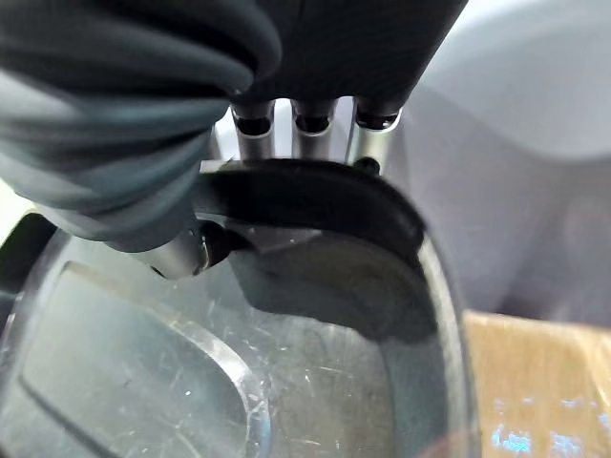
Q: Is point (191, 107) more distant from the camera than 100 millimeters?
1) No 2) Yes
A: 1)
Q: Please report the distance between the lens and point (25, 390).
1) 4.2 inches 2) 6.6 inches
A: 2)
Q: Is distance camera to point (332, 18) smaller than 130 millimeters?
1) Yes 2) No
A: 1)
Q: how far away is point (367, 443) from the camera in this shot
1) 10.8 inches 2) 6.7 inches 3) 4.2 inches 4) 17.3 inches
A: 3)
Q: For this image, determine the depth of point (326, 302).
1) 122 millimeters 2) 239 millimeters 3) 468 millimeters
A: 1)
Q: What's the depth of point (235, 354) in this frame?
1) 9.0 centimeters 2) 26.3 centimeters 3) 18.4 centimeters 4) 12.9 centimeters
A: 4)
